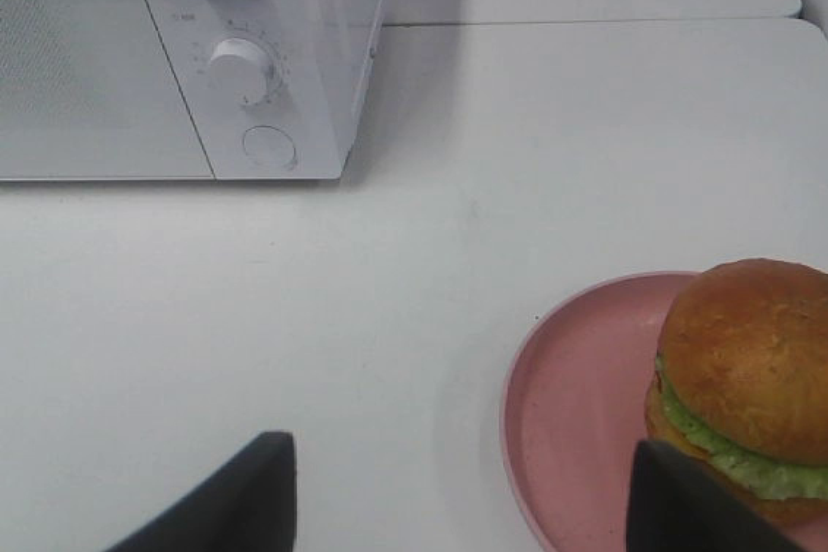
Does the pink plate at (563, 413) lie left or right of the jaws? right
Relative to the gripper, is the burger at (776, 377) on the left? No.
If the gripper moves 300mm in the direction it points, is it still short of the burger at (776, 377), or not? No.
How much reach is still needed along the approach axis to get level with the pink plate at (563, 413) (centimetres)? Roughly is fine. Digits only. 25
